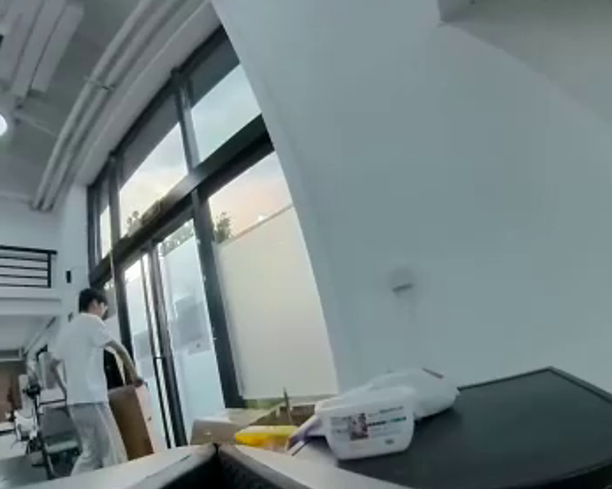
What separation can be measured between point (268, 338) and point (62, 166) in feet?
15.29

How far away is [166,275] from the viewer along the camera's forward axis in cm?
239.3

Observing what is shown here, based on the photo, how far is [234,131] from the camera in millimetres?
2338

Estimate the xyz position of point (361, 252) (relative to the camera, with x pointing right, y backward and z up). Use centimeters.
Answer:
(25.5, -128.5, -3.3)

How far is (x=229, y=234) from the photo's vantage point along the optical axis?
2143 millimetres

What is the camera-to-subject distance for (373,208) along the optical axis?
1302 millimetres

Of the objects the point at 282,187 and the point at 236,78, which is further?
the point at 236,78

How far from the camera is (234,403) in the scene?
1704mm

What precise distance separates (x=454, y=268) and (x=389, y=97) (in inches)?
34.14

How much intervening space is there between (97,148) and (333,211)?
4.12 m

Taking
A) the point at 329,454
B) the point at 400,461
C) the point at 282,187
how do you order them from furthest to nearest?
1. the point at 282,187
2. the point at 329,454
3. the point at 400,461

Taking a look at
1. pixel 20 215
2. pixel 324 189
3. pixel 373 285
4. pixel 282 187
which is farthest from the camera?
pixel 20 215

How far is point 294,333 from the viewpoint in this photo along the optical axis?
5.560 feet

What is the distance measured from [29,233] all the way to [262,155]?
4.91 metres

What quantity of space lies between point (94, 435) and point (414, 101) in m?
2.72

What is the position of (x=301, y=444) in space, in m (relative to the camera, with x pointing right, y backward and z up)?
(0.016, -0.472, -0.414)

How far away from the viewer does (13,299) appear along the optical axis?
2.58 metres

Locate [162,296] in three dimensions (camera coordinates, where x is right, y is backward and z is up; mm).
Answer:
(-1412, -2350, -480)

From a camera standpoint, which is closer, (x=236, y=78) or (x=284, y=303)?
(x=284, y=303)

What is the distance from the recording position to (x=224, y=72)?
8.651ft

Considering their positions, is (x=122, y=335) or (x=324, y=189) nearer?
(x=324, y=189)

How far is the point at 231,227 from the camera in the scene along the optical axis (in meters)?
2.15

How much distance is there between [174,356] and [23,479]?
256.9 centimetres
